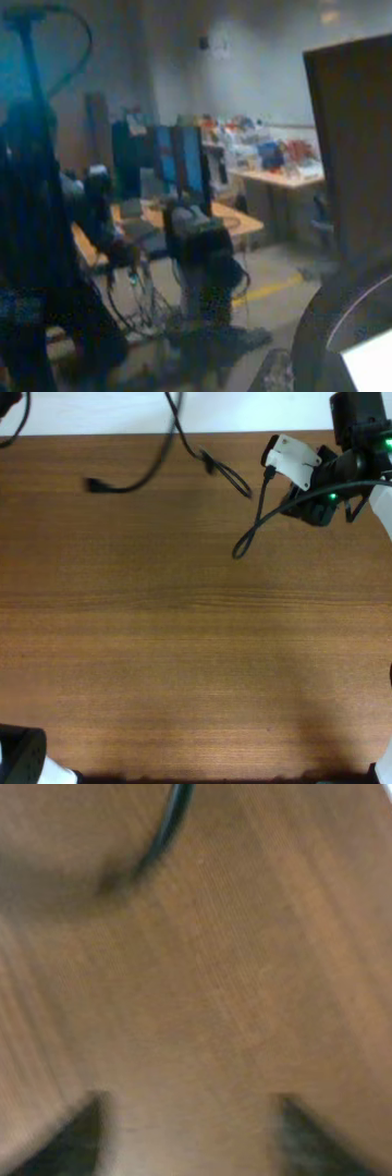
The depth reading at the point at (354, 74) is 59.0 cm.
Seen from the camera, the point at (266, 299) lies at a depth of 60.4 cm.
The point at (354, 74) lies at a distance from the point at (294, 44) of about 8.0 cm.
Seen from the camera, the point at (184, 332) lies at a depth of 58.9 cm.
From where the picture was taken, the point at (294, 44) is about 57.0 cm away.
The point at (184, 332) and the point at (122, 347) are 6.3 cm apart.
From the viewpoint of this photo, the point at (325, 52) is 57.7 cm away.
